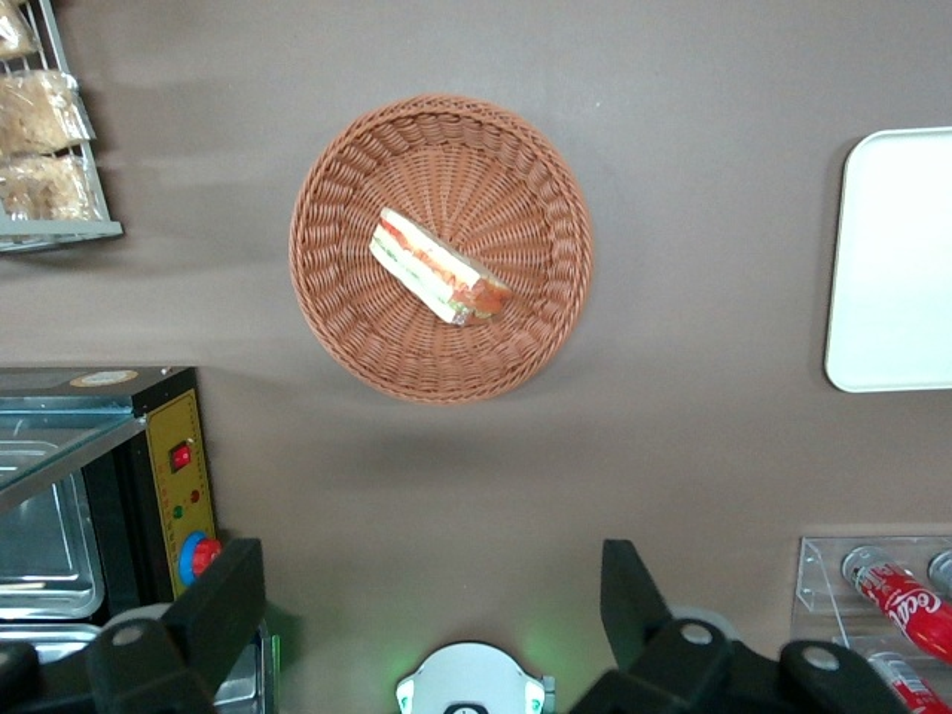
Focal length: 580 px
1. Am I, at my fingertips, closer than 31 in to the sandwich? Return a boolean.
True
